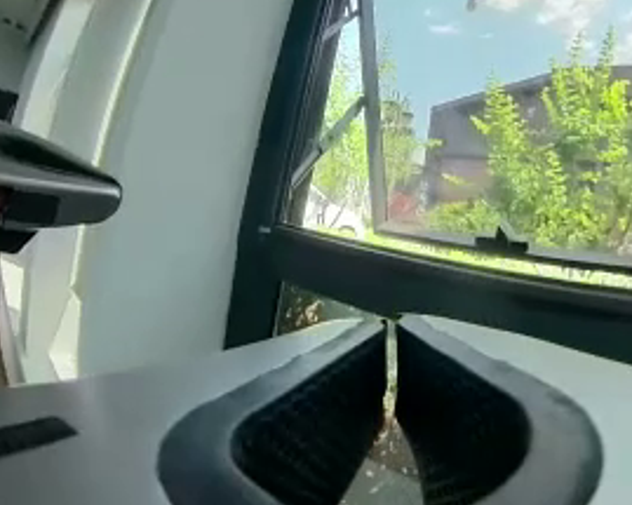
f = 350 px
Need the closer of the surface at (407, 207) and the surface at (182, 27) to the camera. surface at (182, 27)
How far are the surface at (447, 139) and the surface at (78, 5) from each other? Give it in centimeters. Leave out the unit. 316.7
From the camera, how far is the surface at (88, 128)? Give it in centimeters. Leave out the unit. 116.4
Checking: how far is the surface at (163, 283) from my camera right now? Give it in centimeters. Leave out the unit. 58.9
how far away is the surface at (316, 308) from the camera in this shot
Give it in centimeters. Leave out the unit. 74.7
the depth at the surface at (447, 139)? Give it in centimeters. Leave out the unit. 69.8
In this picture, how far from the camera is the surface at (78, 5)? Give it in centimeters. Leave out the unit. 223.2
